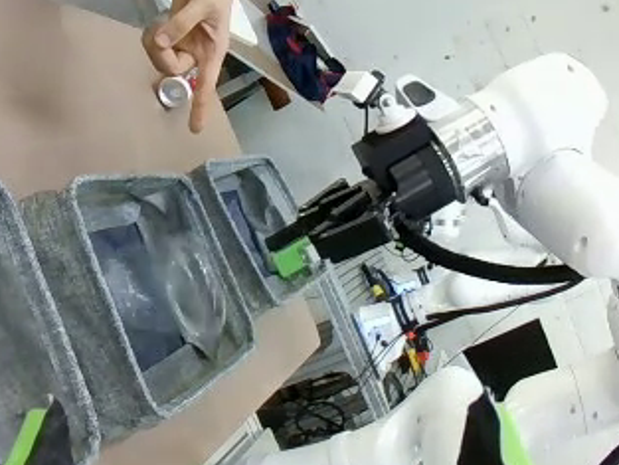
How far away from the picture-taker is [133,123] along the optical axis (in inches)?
36.74

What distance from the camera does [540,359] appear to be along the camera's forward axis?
3072 mm

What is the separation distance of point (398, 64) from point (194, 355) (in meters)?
3.26

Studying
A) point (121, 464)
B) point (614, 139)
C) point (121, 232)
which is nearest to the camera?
point (121, 464)

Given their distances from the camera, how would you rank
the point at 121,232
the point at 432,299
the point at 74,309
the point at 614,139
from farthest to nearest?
1. the point at 614,139
2. the point at 432,299
3. the point at 121,232
4. the point at 74,309

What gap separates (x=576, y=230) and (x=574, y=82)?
140 mm

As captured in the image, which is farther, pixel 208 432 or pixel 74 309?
pixel 208 432

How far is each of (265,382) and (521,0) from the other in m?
3.25

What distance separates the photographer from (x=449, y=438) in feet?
3.29

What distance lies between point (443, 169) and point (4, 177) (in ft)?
1.31

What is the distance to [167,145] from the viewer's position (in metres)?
1.01

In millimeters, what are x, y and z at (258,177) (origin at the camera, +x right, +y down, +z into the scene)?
(-83, -90, 1162)

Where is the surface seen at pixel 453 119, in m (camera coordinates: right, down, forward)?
(0.131, -0.101, 0.633)

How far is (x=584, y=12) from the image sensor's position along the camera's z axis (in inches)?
140.00

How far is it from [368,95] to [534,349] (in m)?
2.69

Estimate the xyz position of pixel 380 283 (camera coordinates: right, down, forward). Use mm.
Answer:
(250, 178, 2486)

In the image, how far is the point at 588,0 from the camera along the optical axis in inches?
139.58

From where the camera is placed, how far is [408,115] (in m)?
0.64

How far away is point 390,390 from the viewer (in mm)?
2315

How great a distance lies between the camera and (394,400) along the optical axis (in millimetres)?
2325

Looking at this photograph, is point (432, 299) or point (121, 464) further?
point (432, 299)

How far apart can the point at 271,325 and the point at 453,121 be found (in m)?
0.57

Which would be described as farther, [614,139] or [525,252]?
[614,139]
